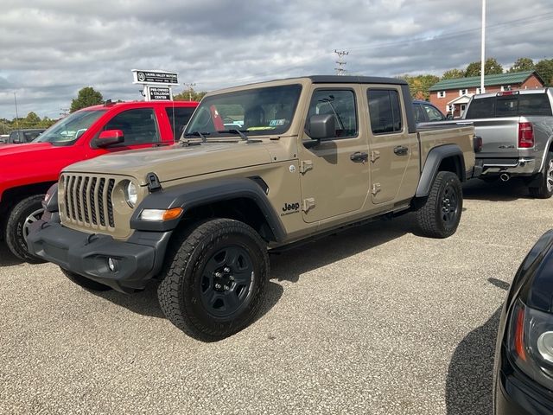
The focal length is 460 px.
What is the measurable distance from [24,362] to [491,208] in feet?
22.3

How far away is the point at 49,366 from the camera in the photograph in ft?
10.1

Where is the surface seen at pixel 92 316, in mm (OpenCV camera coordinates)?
(-1528, 910, 3799)

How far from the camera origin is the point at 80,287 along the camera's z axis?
176 inches

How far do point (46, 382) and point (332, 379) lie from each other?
178cm

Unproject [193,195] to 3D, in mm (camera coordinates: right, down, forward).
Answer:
(-550, -77, 3012)

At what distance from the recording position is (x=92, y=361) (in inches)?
122

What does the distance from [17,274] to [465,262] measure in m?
4.80

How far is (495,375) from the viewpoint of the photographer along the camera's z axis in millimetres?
1719

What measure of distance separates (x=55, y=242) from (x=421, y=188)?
12.6 feet

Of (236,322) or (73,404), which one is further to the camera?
(236,322)

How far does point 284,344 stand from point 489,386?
4.25ft

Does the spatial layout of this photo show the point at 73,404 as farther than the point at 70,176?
No

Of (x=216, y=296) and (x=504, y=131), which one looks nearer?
(x=216, y=296)

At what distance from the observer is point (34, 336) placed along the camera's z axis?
351cm

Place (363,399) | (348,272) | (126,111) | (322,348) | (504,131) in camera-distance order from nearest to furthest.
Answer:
(363,399) < (322,348) < (348,272) < (126,111) < (504,131)

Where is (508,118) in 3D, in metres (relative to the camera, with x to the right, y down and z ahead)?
(3.73, -1.42, 7.34)

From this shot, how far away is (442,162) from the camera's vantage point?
19.1ft

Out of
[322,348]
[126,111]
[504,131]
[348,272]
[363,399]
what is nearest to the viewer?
[363,399]

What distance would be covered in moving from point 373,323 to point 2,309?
323 centimetres

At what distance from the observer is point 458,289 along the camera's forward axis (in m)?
3.98

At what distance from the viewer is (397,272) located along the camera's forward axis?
447cm

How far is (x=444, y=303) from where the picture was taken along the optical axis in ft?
12.2
